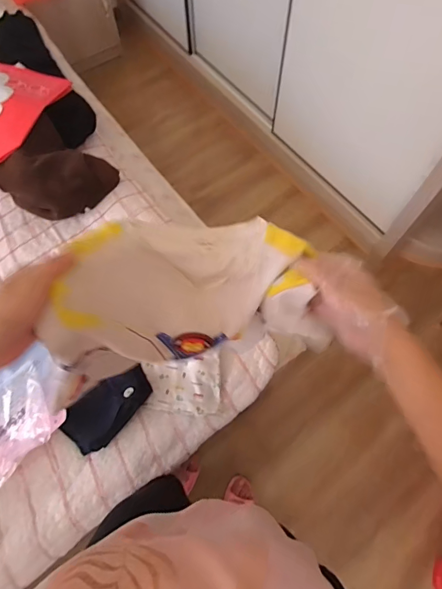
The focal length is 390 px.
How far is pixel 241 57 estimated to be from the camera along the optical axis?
1783mm

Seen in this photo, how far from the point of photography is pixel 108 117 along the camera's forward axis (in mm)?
1222

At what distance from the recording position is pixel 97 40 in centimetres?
179.0

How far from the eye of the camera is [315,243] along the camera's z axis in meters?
1.677

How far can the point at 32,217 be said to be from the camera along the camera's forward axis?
42.97 inches

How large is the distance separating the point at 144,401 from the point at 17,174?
2.282ft

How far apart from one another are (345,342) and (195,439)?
0.608 meters

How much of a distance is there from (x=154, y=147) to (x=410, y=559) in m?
1.813

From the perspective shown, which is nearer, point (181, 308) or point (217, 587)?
point (217, 587)

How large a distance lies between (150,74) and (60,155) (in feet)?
4.208

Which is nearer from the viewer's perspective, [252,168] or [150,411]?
[150,411]

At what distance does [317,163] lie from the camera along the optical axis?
1.531 meters

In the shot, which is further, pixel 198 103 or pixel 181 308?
pixel 198 103

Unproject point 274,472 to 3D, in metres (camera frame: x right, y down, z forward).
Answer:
(0.175, 0.549, 1.340)

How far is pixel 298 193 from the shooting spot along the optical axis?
163.0 cm

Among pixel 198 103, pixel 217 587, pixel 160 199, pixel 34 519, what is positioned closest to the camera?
pixel 217 587

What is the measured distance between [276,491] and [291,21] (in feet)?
4.930

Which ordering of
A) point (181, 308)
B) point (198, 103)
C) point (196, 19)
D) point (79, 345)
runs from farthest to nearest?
1. point (198, 103)
2. point (196, 19)
3. point (181, 308)
4. point (79, 345)

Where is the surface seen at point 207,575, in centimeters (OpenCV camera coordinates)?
(-0.8, 17.2, 27.7)

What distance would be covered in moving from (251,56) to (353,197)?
93.6 centimetres

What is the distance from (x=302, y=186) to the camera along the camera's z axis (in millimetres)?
1612

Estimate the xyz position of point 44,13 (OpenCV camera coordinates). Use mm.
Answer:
(-761, -1213, 1513)

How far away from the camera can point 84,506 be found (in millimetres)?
848
